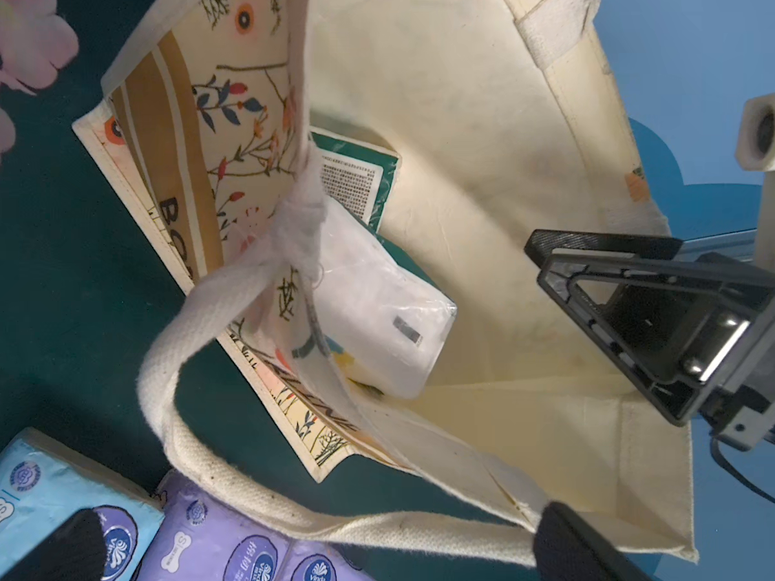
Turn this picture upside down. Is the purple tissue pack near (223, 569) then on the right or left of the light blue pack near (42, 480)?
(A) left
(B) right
(A) left
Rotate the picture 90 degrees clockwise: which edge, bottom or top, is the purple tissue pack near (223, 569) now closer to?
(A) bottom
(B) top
(B) top
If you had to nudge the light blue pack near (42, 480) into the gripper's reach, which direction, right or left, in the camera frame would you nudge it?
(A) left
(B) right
(B) right
